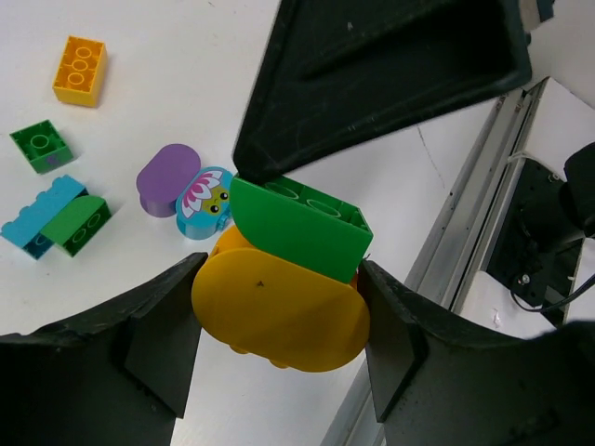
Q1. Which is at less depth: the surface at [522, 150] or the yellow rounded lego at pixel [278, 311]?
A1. yellow rounded lego at pixel [278, 311]

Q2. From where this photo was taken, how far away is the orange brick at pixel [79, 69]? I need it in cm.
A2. 34.4

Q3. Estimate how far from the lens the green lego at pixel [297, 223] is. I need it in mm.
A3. 110

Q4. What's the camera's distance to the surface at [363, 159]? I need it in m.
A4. 0.418

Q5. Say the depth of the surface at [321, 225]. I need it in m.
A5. 0.110

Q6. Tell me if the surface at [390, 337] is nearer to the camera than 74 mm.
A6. Nope.

